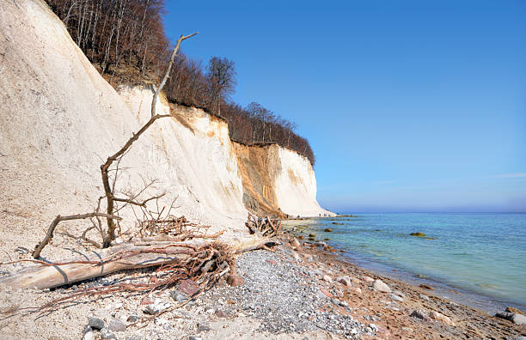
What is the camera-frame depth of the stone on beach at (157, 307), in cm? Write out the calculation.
Edges: (146, 313), (168, 301)
Actual size across the line of sight ≈ 34.5 cm
Apparent size = √((168 − 146)² + (313 − 301)²) = 25 px
Focal length ≈ 270 px
Depth = focal length × actual size ÷ apparent size = 270 × 34.5 ÷ 25 = 372.6 cm
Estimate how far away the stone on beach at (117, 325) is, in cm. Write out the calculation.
Edges: (107, 325), (126, 325)
Actual size across the line of sight ≈ 21.6 cm
Apparent size = 126 − 107 = 19 px
Depth = focal length × actual size ÷ apparent size = 270 × 21.6 ÷ 19 = 306.9 cm
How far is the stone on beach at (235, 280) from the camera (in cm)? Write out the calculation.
Edges: (225, 280), (243, 280)
Actual size across the line of sight ≈ 33.1 cm
Apparent size = 243 − 225 = 18 px
Depth = focal length × actual size ÷ apparent size = 270 × 33.1 ÷ 18 = 496.5 cm
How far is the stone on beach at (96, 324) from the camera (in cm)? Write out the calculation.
Edges: (87, 324), (104, 324)
Actual size across the line of sight ≈ 19.1 cm
Apparent size = 104 − 87 = 17 px
Depth = focal length × actual size ÷ apparent size = 270 × 19.1 ÷ 17 = 303.4 cm
